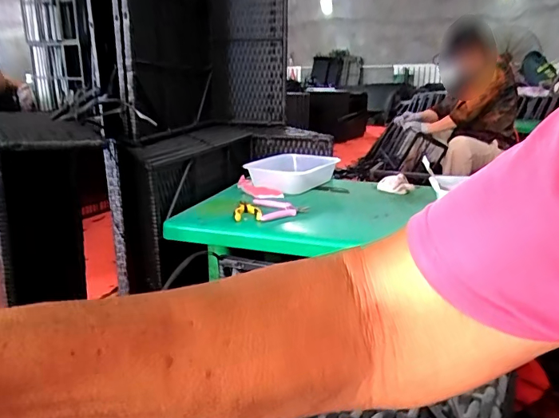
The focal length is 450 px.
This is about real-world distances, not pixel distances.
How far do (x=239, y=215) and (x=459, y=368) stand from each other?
80.8 cm

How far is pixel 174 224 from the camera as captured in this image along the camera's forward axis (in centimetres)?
100.1

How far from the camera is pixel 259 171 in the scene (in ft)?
4.116

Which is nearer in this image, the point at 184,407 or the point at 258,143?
the point at 184,407

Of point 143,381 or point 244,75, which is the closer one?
point 143,381

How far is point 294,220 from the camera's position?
3.327 feet

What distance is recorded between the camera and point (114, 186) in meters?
1.424

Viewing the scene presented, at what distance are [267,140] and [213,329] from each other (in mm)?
1315

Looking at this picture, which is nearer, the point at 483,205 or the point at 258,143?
the point at 483,205

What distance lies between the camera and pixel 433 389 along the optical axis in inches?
10.01

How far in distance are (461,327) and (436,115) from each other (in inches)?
108.01

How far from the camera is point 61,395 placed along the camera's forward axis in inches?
6.53

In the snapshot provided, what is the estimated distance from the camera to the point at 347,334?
24.7 centimetres

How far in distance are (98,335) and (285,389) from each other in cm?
10.1

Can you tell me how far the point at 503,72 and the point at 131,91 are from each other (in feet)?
7.228

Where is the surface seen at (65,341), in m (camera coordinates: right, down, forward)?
(-0.079, 0.049, 0.164)

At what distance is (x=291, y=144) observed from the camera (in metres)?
1.498

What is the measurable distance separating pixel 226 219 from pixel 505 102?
2.163 meters

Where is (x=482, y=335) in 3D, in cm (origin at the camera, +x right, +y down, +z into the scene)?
(10.6, 6.6, 23.2)

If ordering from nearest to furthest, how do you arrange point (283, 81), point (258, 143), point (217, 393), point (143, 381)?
point (143, 381) < point (217, 393) < point (258, 143) < point (283, 81)

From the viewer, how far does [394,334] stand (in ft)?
0.812

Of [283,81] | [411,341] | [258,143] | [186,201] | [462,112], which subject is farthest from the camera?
[462,112]

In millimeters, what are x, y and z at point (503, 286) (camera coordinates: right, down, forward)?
(109, 38, 217)
